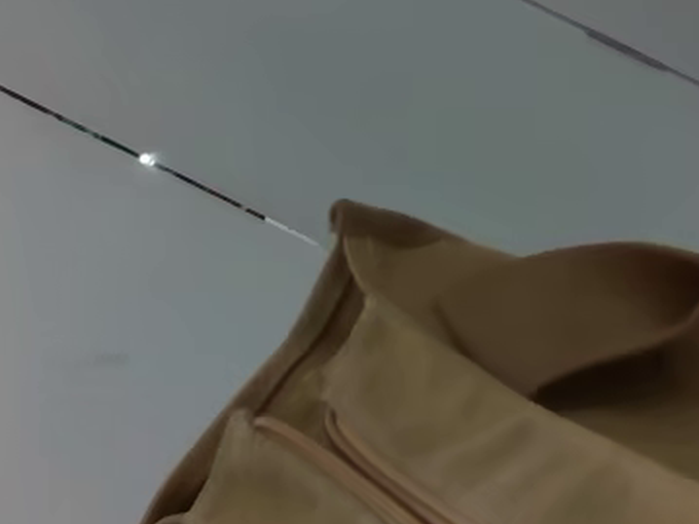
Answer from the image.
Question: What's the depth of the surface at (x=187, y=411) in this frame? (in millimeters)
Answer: 905

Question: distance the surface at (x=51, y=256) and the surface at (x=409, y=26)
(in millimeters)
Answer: 367

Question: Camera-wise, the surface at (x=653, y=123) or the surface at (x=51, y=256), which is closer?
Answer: surface at (x=653, y=123)

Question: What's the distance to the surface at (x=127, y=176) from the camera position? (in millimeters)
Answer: 929

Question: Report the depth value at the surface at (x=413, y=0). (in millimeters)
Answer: 699

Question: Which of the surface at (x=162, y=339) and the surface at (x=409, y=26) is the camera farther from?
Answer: surface at (x=162, y=339)

